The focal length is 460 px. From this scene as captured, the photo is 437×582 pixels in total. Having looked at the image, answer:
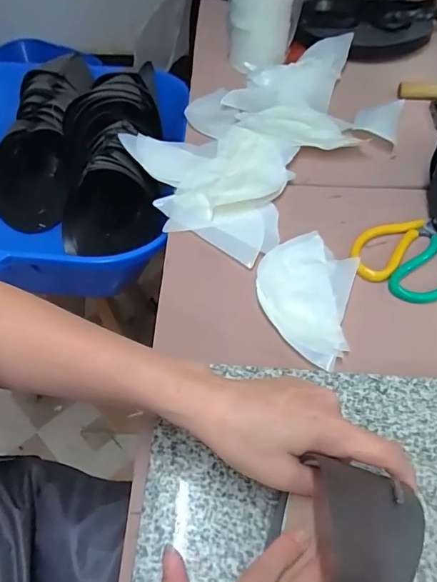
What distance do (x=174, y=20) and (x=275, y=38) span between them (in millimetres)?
488

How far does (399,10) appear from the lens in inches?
32.63

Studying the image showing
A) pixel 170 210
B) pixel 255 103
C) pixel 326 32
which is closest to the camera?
pixel 170 210

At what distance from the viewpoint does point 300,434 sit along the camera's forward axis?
26.4 cm

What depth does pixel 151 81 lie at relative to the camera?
97.4 cm

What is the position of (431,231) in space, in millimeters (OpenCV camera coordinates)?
(229, -62, 504)

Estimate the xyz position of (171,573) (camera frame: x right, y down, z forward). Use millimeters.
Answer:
(-28, 167, 255)

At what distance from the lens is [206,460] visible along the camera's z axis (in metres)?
0.316

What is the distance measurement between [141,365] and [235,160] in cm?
38.0

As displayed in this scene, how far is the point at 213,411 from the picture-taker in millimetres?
272

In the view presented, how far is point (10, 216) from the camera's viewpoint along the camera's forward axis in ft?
3.049

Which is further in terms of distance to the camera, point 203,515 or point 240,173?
point 240,173

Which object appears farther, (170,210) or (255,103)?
(255,103)

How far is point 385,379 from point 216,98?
0.495m

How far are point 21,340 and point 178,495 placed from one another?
0.148 metres

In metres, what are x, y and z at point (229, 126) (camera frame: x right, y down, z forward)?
(0.014, -0.218, 0.632)

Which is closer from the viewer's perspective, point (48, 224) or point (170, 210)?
point (170, 210)

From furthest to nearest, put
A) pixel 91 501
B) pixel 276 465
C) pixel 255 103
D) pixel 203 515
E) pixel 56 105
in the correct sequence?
pixel 56 105, pixel 255 103, pixel 91 501, pixel 203 515, pixel 276 465

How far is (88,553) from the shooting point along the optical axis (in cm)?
35.5

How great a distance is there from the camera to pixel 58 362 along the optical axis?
11.57 inches

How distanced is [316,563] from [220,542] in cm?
6.0

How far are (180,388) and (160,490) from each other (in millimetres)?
80

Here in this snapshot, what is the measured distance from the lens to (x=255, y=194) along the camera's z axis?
0.516m
